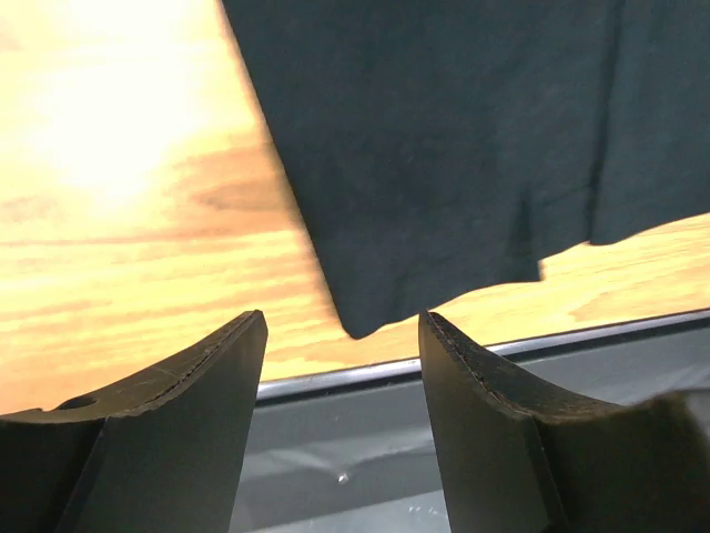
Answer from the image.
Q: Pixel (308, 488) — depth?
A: 295 millimeters
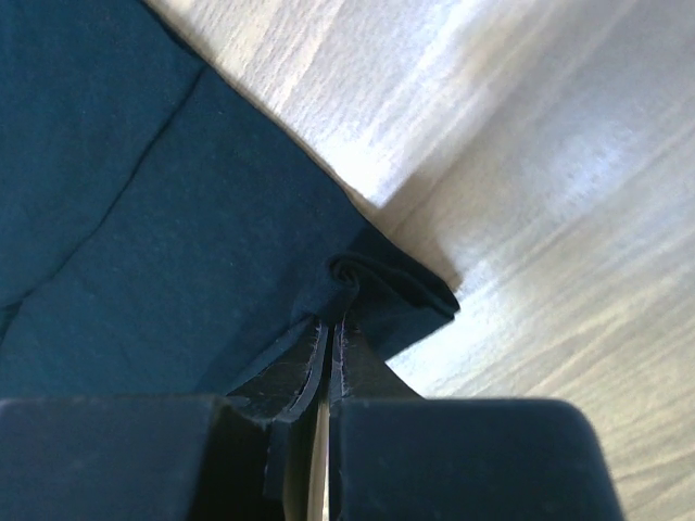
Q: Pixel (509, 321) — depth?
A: 180 millimeters
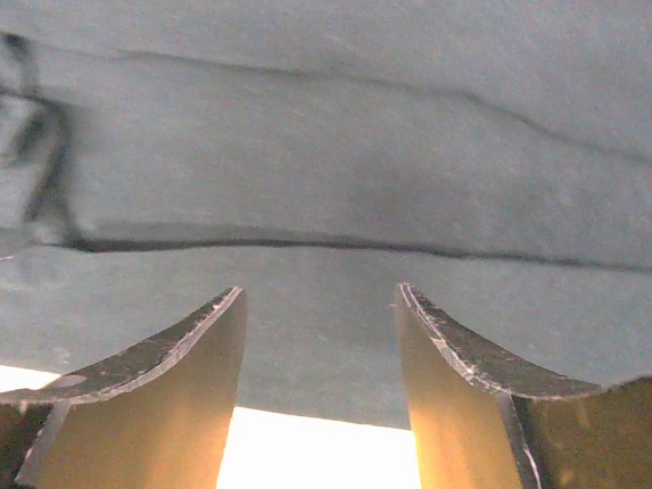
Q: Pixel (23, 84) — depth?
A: 198 millimeters
